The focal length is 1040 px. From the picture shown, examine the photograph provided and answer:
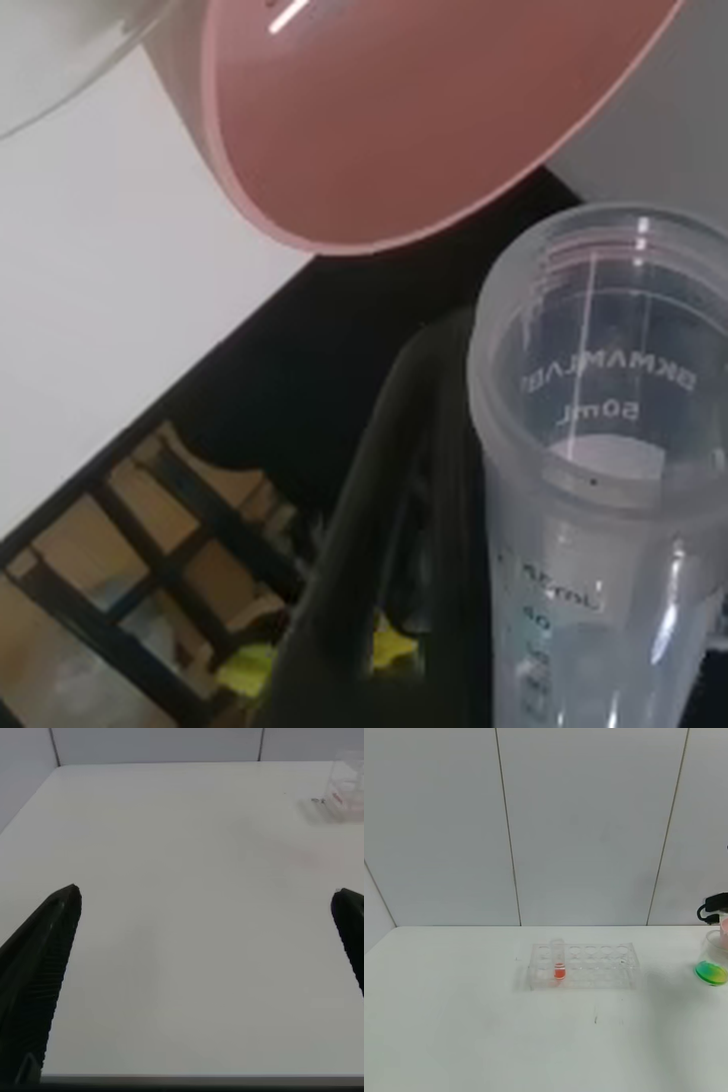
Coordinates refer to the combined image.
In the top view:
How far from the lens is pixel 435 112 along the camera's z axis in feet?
0.88

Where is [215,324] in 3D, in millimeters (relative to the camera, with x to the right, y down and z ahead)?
(-49, -14, 373)

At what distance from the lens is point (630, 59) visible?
0.27 meters

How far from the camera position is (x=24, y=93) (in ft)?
0.81

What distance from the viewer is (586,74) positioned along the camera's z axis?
0.881 feet

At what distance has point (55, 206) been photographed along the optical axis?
281 mm

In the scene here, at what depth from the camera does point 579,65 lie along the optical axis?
0.27 meters

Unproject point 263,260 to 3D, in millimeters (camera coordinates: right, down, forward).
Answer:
(-32, -35, 363)

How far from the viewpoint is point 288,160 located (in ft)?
0.78

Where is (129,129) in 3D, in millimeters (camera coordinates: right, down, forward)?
(-58, -59, 278)

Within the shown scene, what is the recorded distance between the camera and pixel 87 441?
0.37 metres

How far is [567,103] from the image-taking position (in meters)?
0.27
